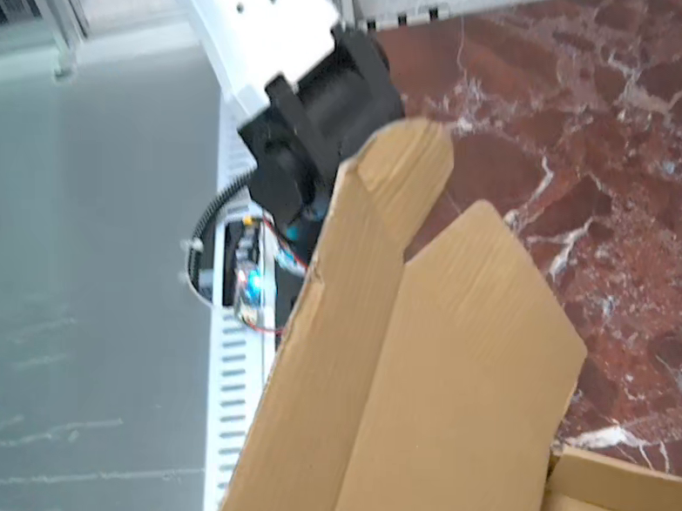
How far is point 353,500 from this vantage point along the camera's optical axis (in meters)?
0.19

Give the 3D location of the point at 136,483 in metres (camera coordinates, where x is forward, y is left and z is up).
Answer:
(0.362, 0.137, -0.143)

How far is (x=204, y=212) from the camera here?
0.49m

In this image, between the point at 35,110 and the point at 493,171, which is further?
the point at 35,110

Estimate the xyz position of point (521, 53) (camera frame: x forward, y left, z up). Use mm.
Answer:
(572, -147, 155)

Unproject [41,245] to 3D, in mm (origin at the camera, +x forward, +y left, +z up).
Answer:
(486, 261, 8)

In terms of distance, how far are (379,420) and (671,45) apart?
0.48 m

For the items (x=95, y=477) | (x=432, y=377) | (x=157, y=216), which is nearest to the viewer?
(x=432, y=377)

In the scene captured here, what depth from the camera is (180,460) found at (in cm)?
37.0

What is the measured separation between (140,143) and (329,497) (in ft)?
1.46

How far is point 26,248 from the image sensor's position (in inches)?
19.11

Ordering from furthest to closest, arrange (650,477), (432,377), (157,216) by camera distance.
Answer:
1. (157,216)
2. (650,477)
3. (432,377)

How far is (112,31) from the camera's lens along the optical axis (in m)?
0.65

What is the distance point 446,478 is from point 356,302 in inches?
3.39

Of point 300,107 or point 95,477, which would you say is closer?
point 300,107

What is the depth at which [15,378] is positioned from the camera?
41.3 centimetres

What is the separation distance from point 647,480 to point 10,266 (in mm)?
479

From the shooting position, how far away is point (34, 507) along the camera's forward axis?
13.96 inches

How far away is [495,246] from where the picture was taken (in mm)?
277

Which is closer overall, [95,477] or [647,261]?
[95,477]

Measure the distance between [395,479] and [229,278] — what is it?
0.892ft

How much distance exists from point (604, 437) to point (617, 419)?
0.01 metres

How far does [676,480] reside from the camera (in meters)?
0.31
